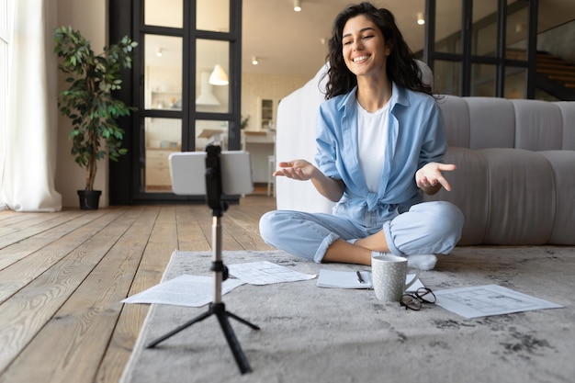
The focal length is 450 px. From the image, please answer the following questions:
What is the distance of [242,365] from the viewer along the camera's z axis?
74 centimetres

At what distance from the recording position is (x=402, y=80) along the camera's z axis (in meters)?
1.68

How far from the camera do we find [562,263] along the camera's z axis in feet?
5.71

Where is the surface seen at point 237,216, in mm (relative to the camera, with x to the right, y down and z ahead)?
(-380, 188, 3434)

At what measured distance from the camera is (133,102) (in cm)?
424

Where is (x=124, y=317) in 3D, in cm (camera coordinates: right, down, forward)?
(-37, 28, 102)

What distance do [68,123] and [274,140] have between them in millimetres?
3021

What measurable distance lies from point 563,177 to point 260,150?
6255 mm

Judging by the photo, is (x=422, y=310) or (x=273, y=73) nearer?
(x=422, y=310)

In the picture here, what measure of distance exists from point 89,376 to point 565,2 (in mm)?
6736

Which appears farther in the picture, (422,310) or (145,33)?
(145,33)

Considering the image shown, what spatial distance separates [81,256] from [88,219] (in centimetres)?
140

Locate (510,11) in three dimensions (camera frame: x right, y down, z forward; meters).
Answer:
(2.39, -1.93, 4.86)

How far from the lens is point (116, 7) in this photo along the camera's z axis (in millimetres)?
4152

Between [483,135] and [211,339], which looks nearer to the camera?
[211,339]

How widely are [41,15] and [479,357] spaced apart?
381 cm

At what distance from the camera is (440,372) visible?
2.48 feet

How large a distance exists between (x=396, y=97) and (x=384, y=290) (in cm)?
77

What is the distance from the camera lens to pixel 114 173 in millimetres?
4215

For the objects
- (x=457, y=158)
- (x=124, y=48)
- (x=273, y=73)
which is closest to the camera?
(x=457, y=158)

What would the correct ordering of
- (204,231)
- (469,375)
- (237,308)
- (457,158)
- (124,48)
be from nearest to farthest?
(469,375) → (237,308) → (457,158) → (204,231) → (124,48)

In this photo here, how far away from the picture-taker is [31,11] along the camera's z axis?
343cm

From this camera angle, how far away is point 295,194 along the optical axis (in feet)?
8.84
